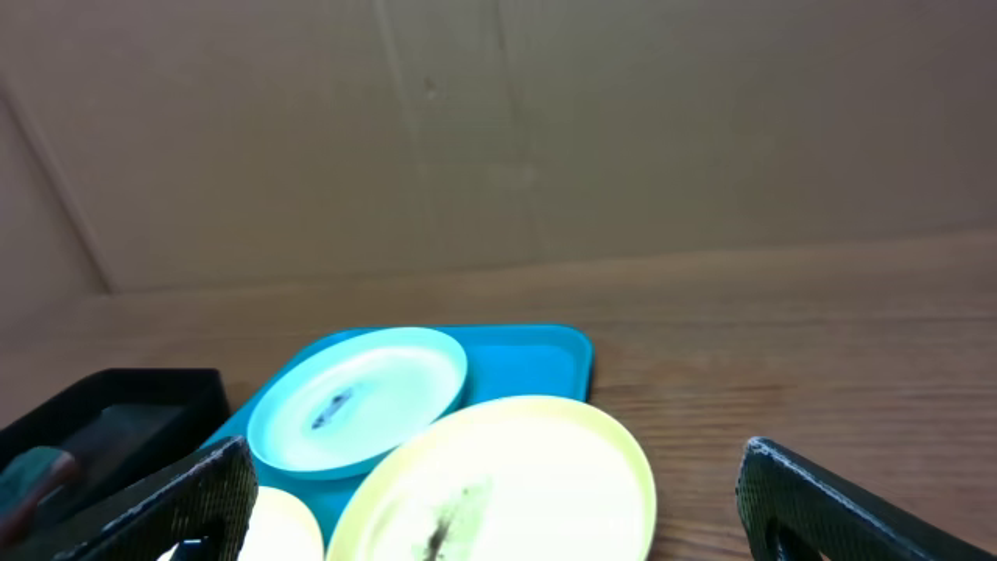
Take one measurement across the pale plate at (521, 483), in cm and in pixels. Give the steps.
Real size ≈ 17.6 cm
Edges: (366, 479), (651, 479)
Size in pixels = 651 - 366 = 285 px
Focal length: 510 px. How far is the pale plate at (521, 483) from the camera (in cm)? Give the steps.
Distance from the camera = focal length * real size / size in pixels = 510 * 17.6 / 285 = 31.5 cm
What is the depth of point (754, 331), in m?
0.423
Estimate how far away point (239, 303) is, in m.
0.737
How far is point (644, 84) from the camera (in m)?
0.532
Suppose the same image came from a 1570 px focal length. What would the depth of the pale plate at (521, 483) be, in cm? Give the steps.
Distance from the camera = focal length * real size / size in pixels = 1570 * 17.6 / 285 = 97.0 cm
